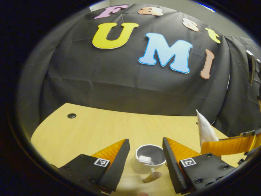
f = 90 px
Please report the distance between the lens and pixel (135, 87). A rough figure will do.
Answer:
57 centimeters
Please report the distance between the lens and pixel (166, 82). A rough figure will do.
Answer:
55 centimeters
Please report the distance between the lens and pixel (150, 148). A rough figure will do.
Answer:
21 centimeters
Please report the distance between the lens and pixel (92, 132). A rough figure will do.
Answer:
33 centimeters
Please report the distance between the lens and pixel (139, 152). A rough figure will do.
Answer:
21 centimeters
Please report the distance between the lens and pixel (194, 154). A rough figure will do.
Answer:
6 centimeters
